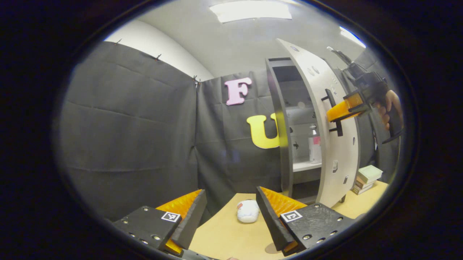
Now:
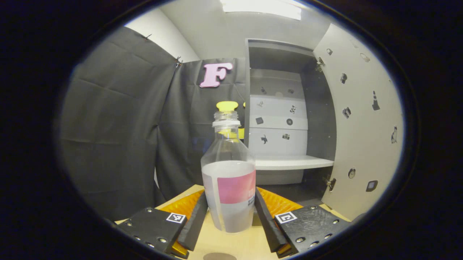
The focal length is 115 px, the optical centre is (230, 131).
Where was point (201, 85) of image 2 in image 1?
[227, 103]
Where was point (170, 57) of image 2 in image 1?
[187, 77]
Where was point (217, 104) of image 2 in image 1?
[248, 120]
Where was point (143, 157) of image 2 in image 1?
[186, 176]
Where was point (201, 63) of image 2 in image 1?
[220, 80]
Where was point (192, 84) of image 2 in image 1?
[219, 103]
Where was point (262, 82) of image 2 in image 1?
[285, 95]
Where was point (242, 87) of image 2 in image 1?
[265, 100]
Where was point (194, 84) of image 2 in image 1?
[220, 103]
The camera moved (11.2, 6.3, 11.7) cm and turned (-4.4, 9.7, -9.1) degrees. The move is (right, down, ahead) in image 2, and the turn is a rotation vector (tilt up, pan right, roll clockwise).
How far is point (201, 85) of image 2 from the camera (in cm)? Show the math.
In image 1: (227, 103)
Lens distortion: too large to triangulate
Estimated depth: about 98.2 cm
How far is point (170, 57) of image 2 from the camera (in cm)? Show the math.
In image 1: (187, 77)
Lens distortion: too large to triangulate
Estimated depth: about 96.2 cm
